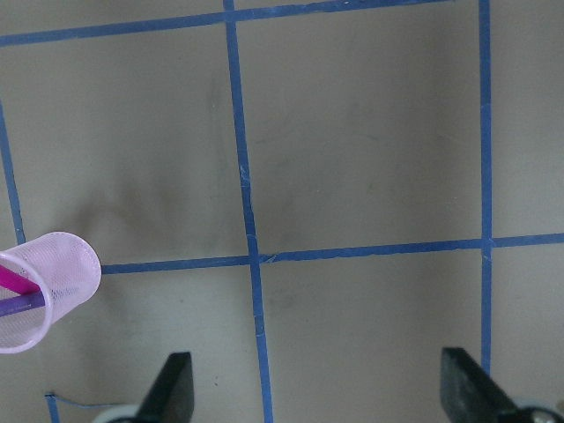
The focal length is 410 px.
how far away is the surface at <341, 118> from the camera in this shot
[millimeters] Roughly is fine. Number only.
Answer:
400
how far away is the surface at <376, 296> from the camera in this shot
[millimeters] Roughly is fine. Number only.
Answer:
430
how far away is the surface at <11, 381> from the camera in this shot
[millimeters] Roughly is fine. Number only.
Answer:
464
how far away is the surface at <143, 91> from the camera in this shot
[millimeters] Roughly is fine. Number only.
Answer:
403
how far away is the surface at <211, 305> from the camera in this shot
[millimeters] Roughly is fine. Number only.
Answer:
439
